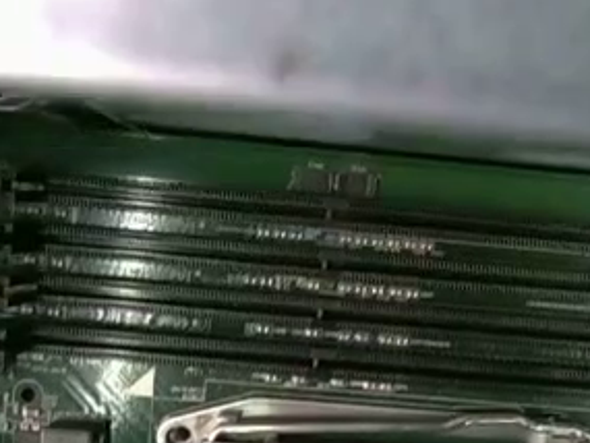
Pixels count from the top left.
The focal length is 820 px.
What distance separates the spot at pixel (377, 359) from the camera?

17.2 cm.

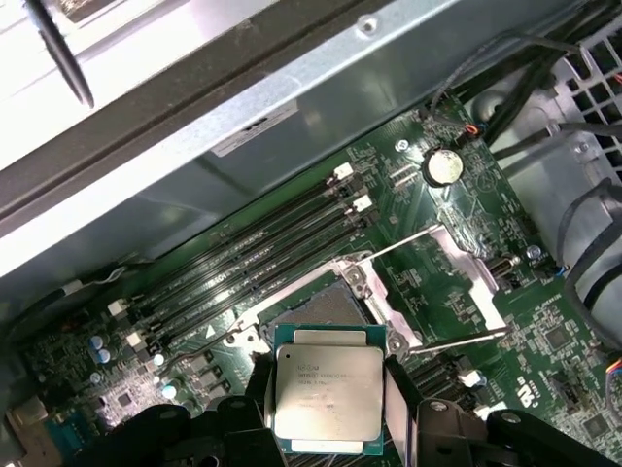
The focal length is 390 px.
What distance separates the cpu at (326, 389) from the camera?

15.0 cm.

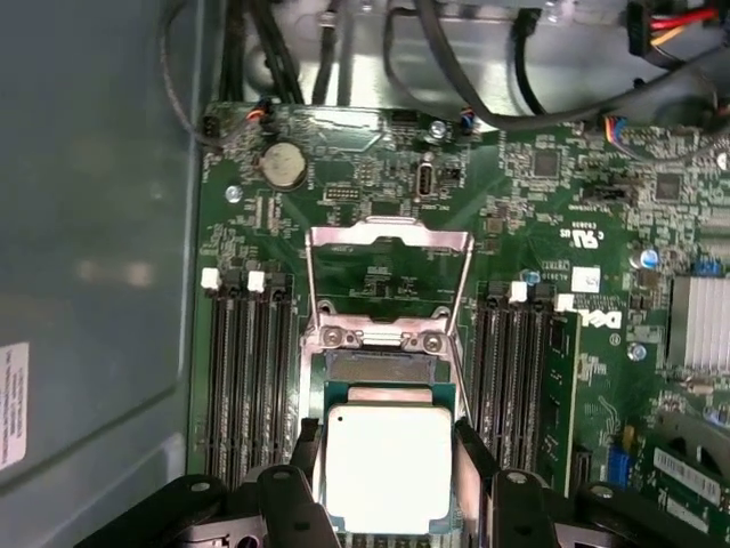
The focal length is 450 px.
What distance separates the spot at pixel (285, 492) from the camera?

9.8 cm.

